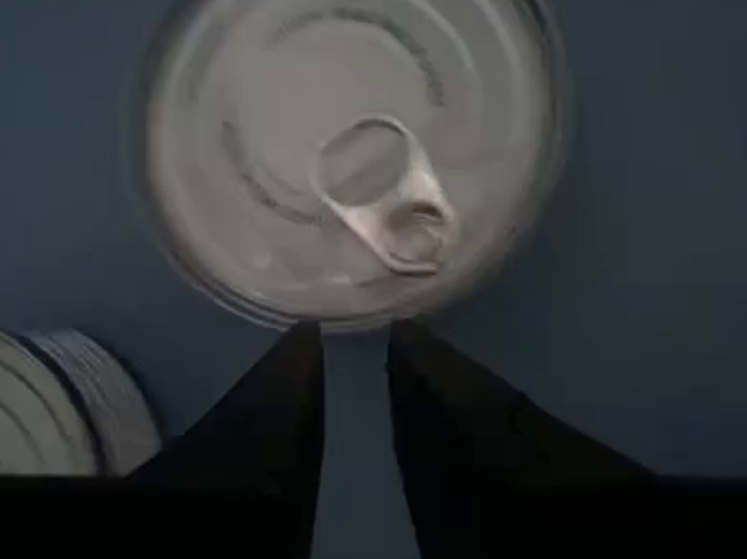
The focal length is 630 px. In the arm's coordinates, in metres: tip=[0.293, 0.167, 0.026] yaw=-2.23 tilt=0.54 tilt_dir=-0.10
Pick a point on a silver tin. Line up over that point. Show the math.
Silver tin: pixel (350, 113)
Spot straight below the gripper: (357, 338)
Error right in the image ≈ -0.001 m
Error up in the image ≈ 0.041 m
Image right, in the arm's axes = (cos(yaw), sin(yaw)) = (cos(-2.23), sin(-2.23)) = (-0.612, -0.790)
Image up, in the arm's axes = (-sin(yaw), cos(yaw)) = (0.790, -0.612)
Move = error right · image right + error up · image up = -0.001 · (-0.612, -0.790) + 0.041 · (0.790, -0.612) = (0.033, -0.024) m
Goal = tip + move = (0.293, 0.167) + (0.033, -0.024) = (0.326, 0.143) m
Length of the move = √(0.033² + (-0.024)²) = 0.041 m
Already lined up (within 0.02 m)? 0.041 ≥ 0.02, so no
